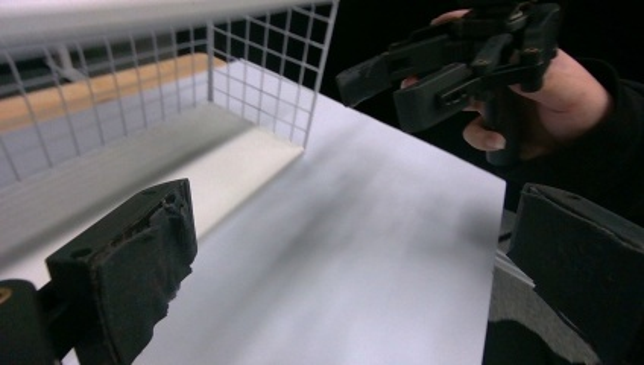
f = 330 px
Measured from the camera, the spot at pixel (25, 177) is 29 centimeters away.
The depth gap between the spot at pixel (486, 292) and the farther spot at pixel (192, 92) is 14 centimeters.
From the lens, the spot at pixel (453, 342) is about 27 centimeters away.
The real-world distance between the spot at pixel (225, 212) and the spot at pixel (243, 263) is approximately 5 centimeters.
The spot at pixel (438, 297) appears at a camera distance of 31 centimeters.
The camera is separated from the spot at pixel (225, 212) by 31 centimeters.
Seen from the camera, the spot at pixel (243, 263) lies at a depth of 29 centimeters.
